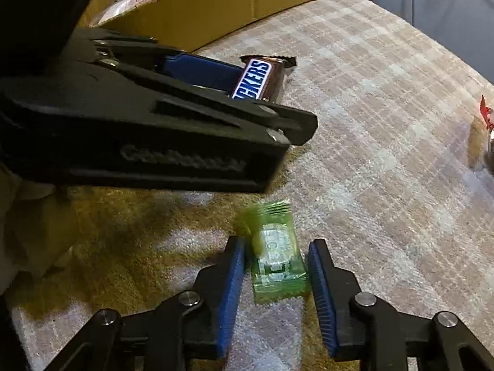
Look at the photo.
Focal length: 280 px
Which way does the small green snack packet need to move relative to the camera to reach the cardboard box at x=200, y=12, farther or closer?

farther

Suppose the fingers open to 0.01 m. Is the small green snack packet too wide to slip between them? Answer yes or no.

yes

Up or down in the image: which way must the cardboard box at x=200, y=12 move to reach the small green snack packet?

down

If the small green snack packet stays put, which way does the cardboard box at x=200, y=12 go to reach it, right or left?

right

